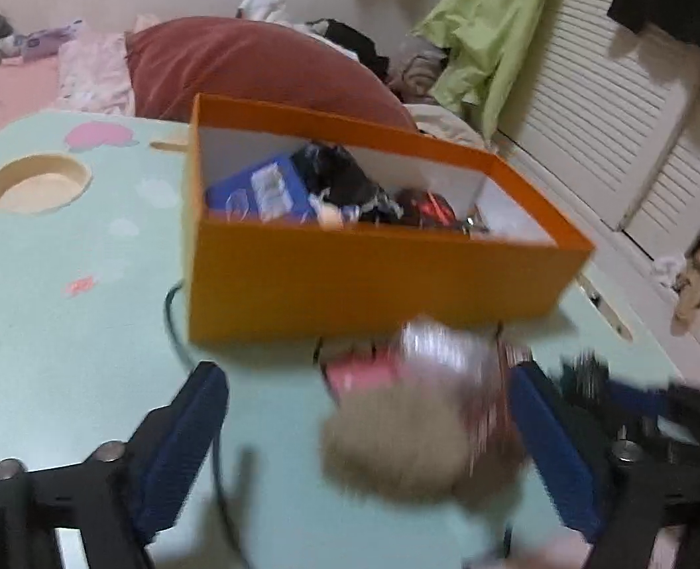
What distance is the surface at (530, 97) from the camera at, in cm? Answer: 99.1 cm
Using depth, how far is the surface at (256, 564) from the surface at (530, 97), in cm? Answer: 120.6 cm
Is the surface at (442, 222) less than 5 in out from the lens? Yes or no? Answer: No
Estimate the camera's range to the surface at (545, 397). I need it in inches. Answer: 3.6 in
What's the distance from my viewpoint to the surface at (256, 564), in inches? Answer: 4.5 in
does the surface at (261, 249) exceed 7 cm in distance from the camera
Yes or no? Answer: Yes
